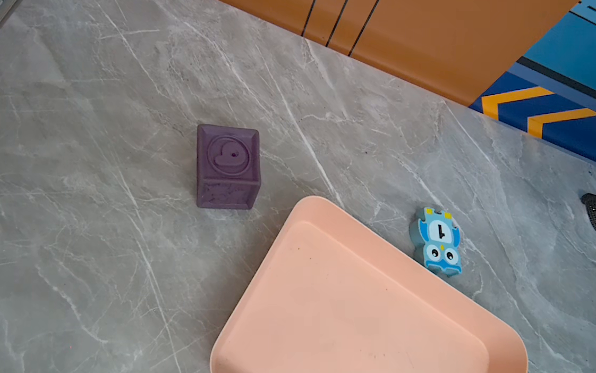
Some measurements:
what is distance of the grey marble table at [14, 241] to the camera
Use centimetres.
Around 28.7 cm
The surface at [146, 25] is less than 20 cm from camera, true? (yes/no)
No
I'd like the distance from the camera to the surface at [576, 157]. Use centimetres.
Around 55.9 cm
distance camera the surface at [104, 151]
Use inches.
Around 13.5 in
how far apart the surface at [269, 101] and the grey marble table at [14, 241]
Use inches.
Around 11.0 in
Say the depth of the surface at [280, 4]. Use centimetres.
Around 48.8 cm
